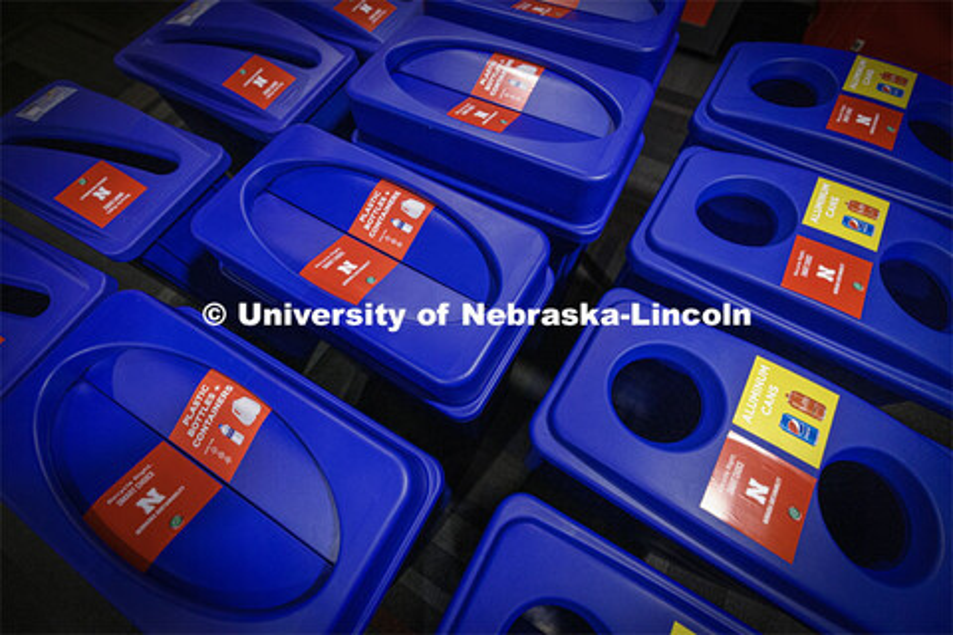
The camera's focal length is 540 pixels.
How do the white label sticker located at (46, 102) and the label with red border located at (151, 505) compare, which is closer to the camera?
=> The label with red border.
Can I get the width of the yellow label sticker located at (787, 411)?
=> Roughly 12.2 centimetres.
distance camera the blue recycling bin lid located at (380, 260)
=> Roughly 76.2 centimetres.
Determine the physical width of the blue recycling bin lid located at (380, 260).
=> Roughly 25.6 centimetres.
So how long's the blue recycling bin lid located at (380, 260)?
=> Roughly 46.3 centimetres.
